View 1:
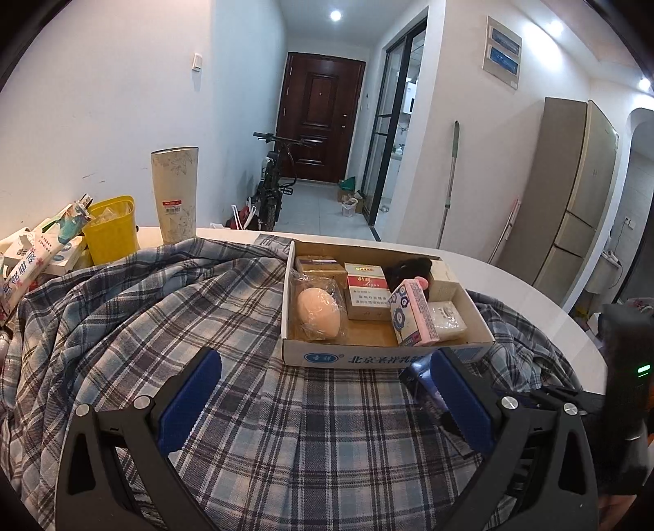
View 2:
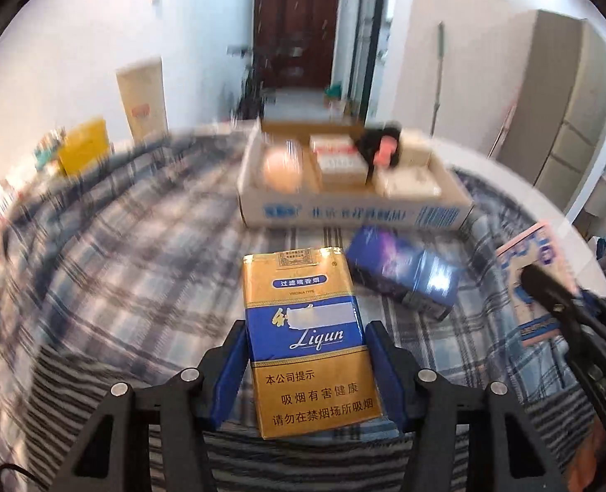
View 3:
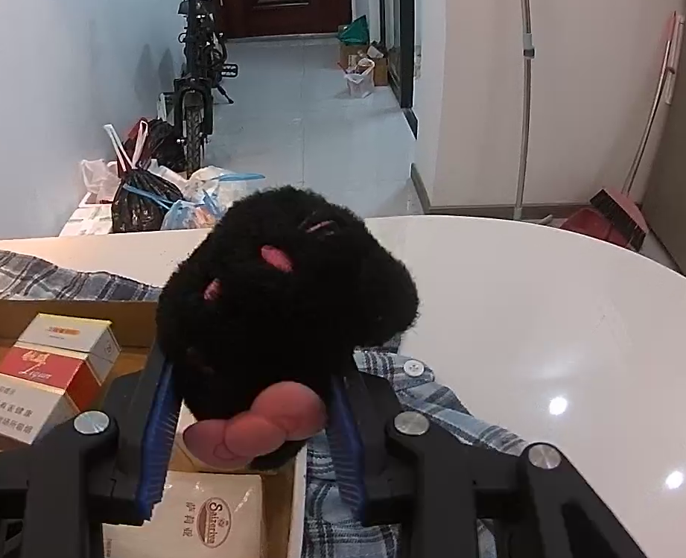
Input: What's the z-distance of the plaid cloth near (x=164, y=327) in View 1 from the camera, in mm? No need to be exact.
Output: Approximately 230 mm.
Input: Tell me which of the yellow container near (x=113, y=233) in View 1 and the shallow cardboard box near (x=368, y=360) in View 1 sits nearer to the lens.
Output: The shallow cardboard box.
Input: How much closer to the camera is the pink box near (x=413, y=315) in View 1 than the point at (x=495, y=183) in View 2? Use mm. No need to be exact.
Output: 138 mm.
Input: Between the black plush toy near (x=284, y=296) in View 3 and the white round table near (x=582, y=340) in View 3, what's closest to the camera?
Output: The black plush toy.
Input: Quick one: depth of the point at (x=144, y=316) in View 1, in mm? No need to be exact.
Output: Approximately 217 mm.
